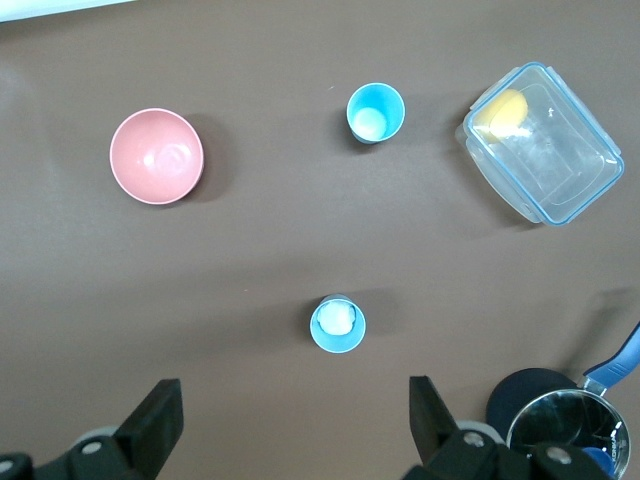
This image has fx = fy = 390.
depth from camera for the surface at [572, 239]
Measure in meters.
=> 0.599 meters
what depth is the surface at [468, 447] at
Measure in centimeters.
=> 10.1 centimeters
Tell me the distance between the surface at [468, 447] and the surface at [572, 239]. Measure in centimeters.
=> 61.2 centimeters
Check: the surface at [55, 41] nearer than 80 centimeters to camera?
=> yes
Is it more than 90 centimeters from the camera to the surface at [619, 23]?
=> no
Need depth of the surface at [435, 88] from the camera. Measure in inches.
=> 22.9 inches
